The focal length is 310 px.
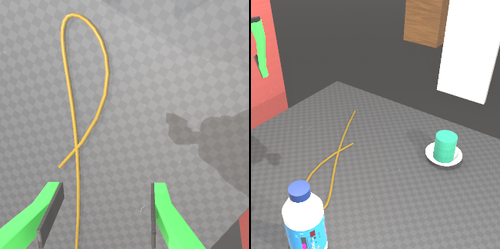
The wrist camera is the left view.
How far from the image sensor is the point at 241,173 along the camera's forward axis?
0.37 metres

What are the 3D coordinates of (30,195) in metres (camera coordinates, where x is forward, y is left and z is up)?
(0.476, 0.140, -0.107)

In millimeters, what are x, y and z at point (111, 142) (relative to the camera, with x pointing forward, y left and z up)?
(408, 17, -24)

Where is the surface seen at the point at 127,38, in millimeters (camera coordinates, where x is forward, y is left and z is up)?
(355, -3, 99)

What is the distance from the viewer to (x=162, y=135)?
1.262 feet

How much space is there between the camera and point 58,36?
0.38 meters

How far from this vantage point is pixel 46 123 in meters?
0.42

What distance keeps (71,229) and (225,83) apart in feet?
1.04

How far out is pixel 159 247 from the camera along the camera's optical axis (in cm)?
44.7

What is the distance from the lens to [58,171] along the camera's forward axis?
17.58 inches

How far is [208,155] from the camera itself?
0.38 meters

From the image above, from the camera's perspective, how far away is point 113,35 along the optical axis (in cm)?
35.8

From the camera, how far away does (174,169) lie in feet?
1.30
